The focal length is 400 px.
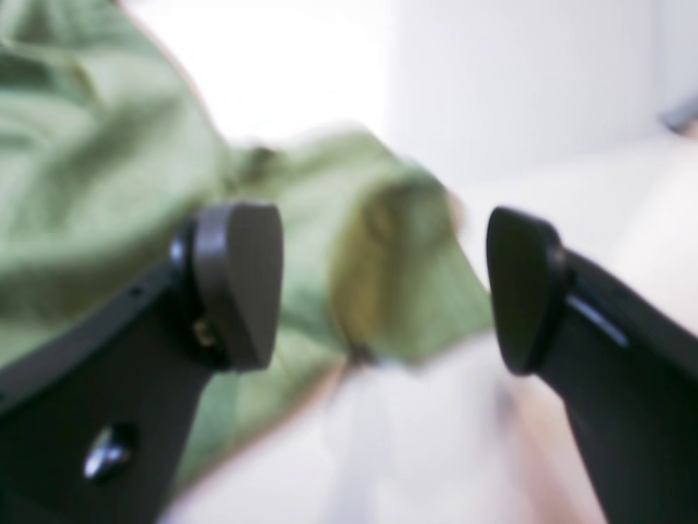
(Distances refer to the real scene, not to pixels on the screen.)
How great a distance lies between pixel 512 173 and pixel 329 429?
176 millimetres

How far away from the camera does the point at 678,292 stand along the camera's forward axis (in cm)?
21.4

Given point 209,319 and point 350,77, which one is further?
point 350,77

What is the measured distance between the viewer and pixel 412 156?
0.230 meters

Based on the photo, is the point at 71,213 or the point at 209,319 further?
the point at 71,213

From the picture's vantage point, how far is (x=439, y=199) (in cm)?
22.3

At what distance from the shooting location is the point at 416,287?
21.9 cm

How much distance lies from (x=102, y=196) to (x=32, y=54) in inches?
4.13

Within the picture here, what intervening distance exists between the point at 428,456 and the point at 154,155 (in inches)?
8.77

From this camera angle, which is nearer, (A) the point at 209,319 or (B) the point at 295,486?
(A) the point at 209,319

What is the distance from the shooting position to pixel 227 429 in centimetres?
21.1

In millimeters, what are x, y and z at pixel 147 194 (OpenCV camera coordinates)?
(-103, -35, 215)

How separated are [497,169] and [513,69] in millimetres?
66

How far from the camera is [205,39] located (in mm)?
245

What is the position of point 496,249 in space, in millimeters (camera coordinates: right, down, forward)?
(36, -3, 95)

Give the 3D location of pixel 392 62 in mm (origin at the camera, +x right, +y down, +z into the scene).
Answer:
(27, -120, 239)

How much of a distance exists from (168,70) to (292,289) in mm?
150

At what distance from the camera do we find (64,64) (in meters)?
0.240

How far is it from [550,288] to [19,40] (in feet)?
1.022

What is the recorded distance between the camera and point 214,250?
7.4 cm

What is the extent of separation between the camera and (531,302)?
78mm
